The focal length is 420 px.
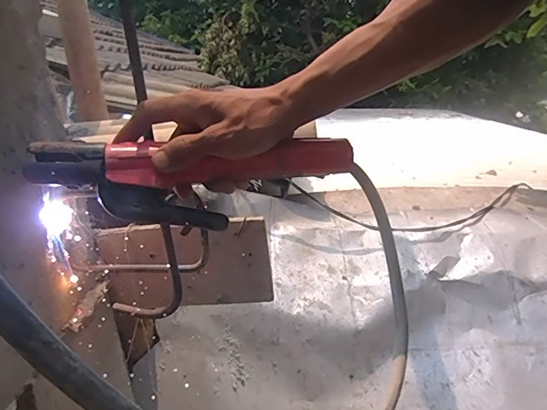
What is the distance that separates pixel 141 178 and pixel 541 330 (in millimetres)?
1456

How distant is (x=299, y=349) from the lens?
4.343 ft

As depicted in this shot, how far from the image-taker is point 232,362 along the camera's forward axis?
129.4 centimetres

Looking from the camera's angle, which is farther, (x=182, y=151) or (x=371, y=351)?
(x=371, y=351)

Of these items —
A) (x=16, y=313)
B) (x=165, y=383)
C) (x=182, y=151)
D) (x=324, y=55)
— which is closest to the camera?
(x=16, y=313)

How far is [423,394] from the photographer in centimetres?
132.3

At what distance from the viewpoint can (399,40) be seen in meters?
0.358

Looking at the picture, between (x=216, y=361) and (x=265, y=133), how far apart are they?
3.644ft

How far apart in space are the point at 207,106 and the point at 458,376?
1333 millimetres

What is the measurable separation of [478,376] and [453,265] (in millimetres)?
342

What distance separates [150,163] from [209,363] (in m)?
1.097

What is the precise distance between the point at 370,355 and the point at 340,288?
0.219m

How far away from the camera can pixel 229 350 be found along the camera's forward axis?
1.306 m

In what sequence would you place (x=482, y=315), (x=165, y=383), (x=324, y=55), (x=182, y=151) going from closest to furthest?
(x=182, y=151) → (x=324, y=55) → (x=165, y=383) → (x=482, y=315)

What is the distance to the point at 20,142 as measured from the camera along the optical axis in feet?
1.075

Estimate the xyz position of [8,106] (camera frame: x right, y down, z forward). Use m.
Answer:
(-0.210, -0.078, 0.313)

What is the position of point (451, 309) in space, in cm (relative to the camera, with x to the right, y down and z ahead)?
(57.2, 33.7, 142.1)

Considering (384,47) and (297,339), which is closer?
(384,47)

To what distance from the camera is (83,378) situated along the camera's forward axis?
5.30 inches

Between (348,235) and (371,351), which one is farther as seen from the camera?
(348,235)

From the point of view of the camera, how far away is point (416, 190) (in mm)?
1867

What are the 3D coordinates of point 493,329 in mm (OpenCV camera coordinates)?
(688, 392, 1399)

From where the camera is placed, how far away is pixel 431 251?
149.5 centimetres
